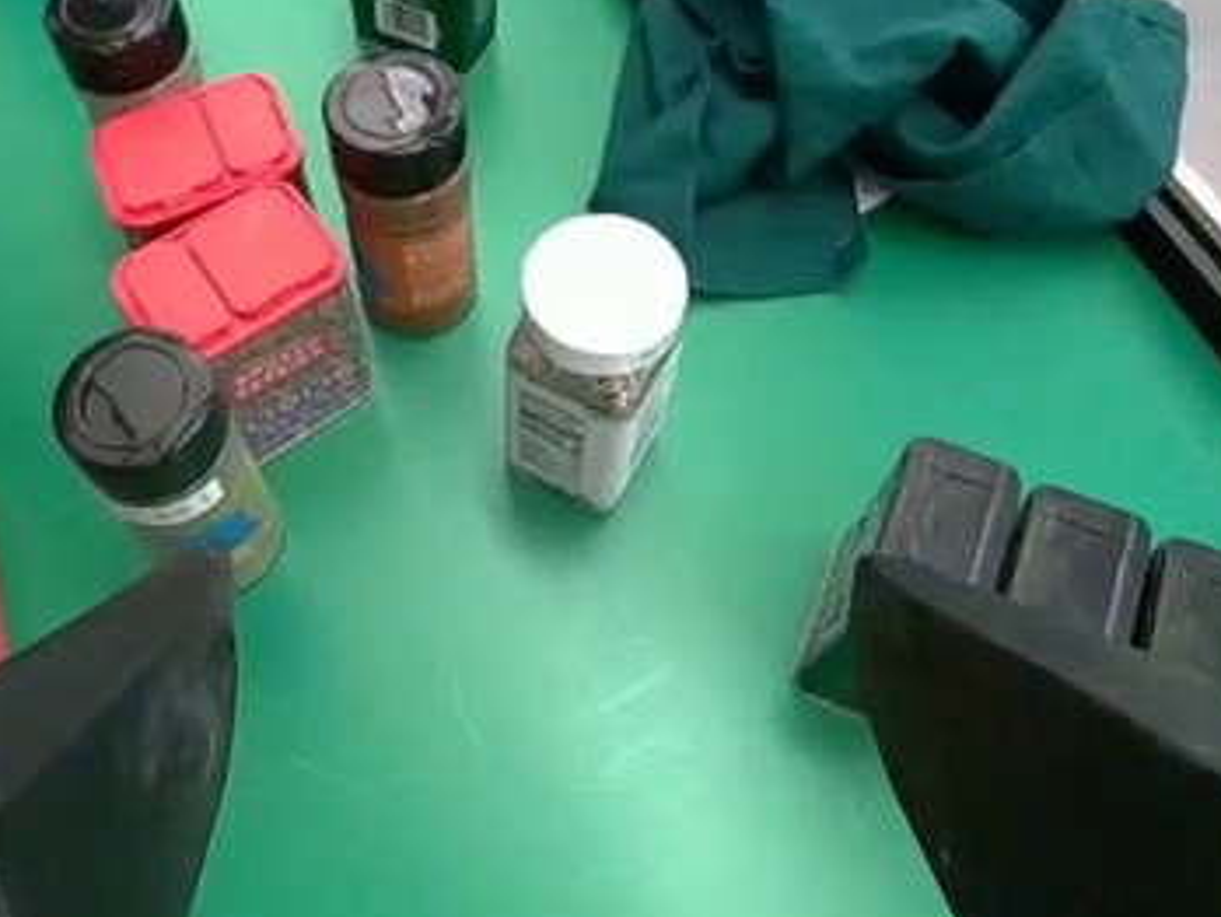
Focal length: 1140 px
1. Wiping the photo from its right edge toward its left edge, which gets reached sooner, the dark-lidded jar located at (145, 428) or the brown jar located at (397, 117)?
the brown jar
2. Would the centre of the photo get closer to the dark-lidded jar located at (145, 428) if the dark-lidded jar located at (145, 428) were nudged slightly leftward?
no
